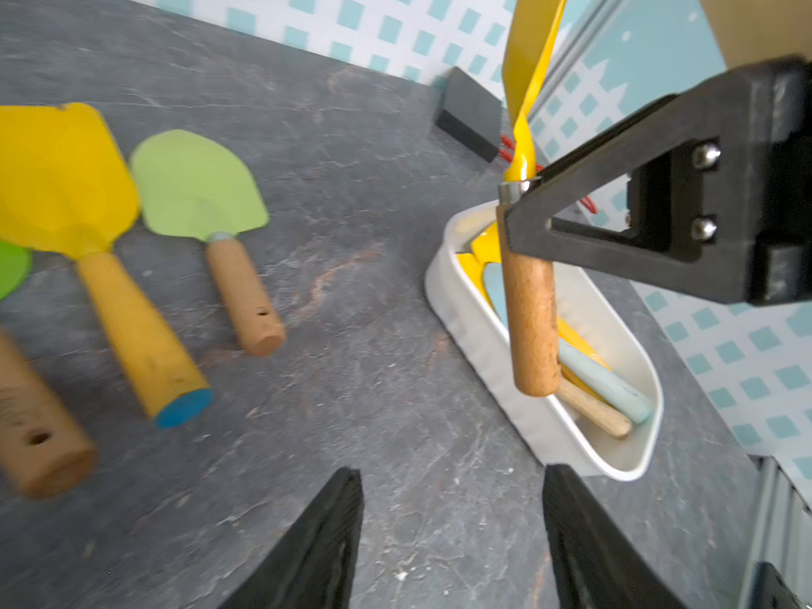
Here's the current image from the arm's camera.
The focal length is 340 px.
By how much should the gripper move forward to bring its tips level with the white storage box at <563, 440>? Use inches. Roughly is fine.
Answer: 5 inches
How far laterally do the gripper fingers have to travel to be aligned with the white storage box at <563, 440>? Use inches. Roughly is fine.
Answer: right 3 inches
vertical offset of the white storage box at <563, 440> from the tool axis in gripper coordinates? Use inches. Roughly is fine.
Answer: down 5 inches
